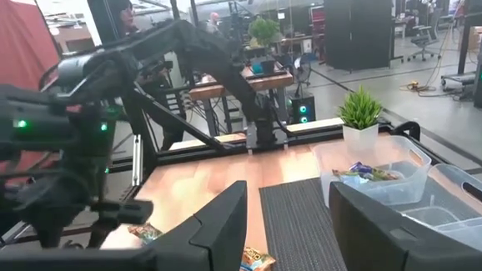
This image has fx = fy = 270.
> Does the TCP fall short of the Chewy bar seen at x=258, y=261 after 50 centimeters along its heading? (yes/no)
no
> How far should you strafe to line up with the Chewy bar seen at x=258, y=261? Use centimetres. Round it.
left by 2 centimeters
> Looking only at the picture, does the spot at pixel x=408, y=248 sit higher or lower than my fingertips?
lower
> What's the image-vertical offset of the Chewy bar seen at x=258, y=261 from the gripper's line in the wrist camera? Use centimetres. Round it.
down by 25 centimeters
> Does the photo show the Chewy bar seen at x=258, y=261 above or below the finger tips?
below
